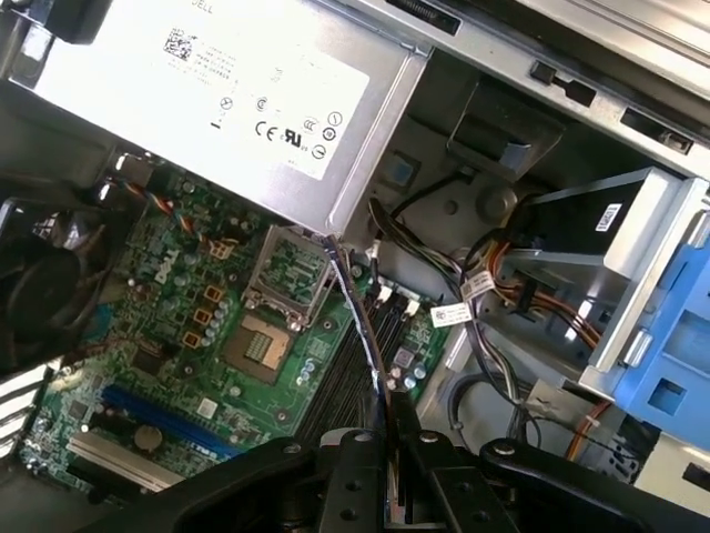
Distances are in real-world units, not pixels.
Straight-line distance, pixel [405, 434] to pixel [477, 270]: 17.9 centimetres.
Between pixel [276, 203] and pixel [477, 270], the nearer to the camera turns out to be pixel [276, 203].
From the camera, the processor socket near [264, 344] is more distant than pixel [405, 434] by 19.1 centimetres.
